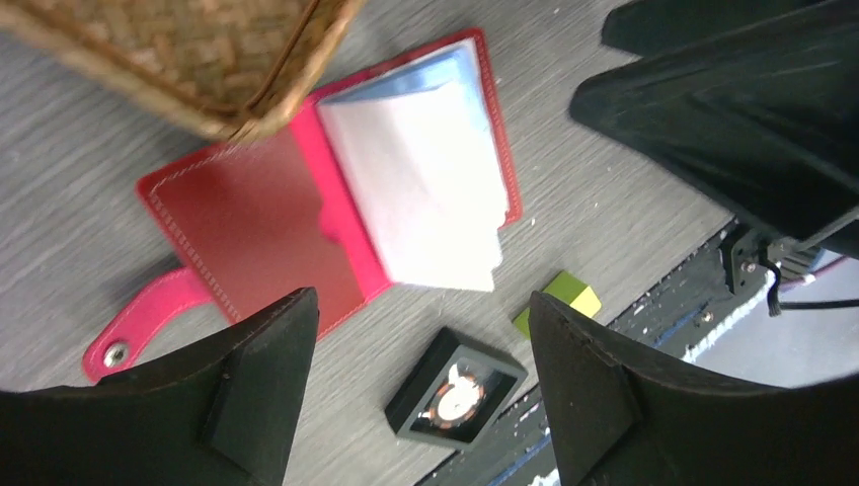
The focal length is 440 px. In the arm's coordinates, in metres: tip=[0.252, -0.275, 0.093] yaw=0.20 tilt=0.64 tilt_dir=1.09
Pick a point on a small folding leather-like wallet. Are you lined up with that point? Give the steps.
Small folding leather-like wallet: at (257, 208)
Going straight down, the gripper lands at: (359, 232)
Gap right in the picture ≈ -0.044 m
Gap up in the picture ≈ 0.021 m
Picture right, in the arm's axes = (cos(yaw), sin(yaw)) = (cos(0.20), sin(0.20)) = (0.980, 0.199)
Picture up, in the arm's axes = (-sin(yaw), cos(yaw)) = (-0.199, 0.980)
Move = gap right × picture right + gap up × picture up = -0.044 × (0.980, 0.199) + 0.021 × (-0.199, 0.980) = (-0.047, 0.012) m
New position = tip + move = (0.252, -0.275) + (-0.047, 0.012) = (0.205, -0.263) m
Distance to move = √((-0.047)² + 0.012²) = 0.049 m
Lined up (within 0.02 m)? 0.049 ≥ 0.02, so no
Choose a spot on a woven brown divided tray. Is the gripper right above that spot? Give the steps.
Woven brown divided tray: at (219, 61)
Going straight down, the gripper lands at: (359, 232)
Gap right in the picture ≈ -0.049 m
Gap up in the picture ≈ 0.075 m
Picture right, in the arm's axes = (cos(yaw), sin(yaw)) = (cos(0.20), sin(0.20)) = (0.980, 0.199)
Picture up, in the arm's axes = (-sin(yaw), cos(yaw)) = (-0.199, 0.980)
Move = gap right × picture right + gap up × picture up = -0.049 × (0.980, 0.199) + 0.075 × (-0.199, 0.980) = (-0.063, 0.064) m
New position = tip + move = (0.252, -0.275) + (-0.063, 0.064) = (0.189, -0.211) m
Distance to move = √((-0.063)² + 0.064²) = 0.090 m
Lined up (within 0.02 m)? 0.090 ≥ 0.02, so no
